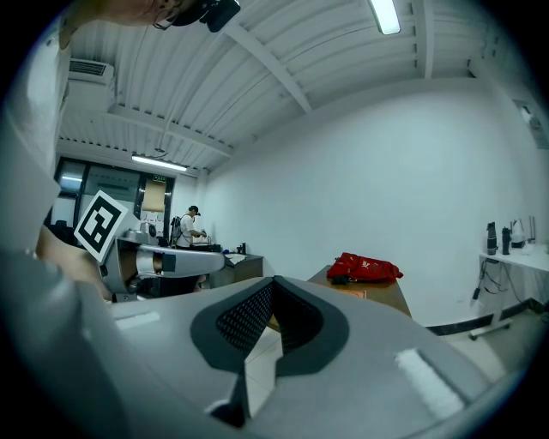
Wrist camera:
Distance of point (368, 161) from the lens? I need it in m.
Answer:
1.031 meters, roughly.
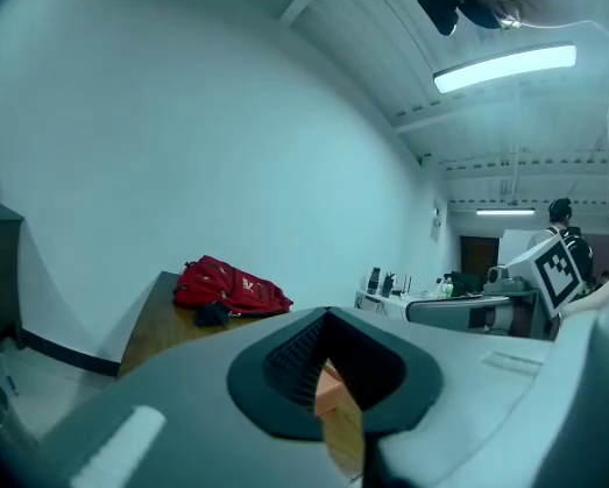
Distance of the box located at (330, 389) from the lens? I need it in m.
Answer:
0.286 meters, roughly.
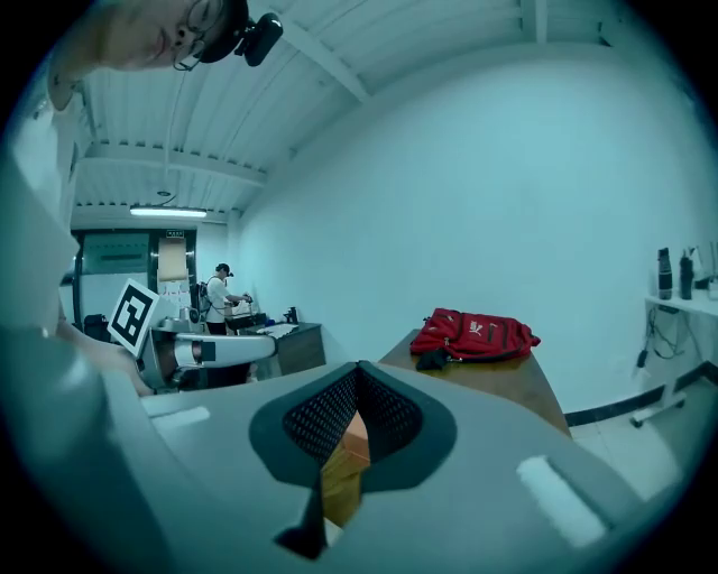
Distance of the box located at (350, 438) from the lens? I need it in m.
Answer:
0.244 meters, roughly.
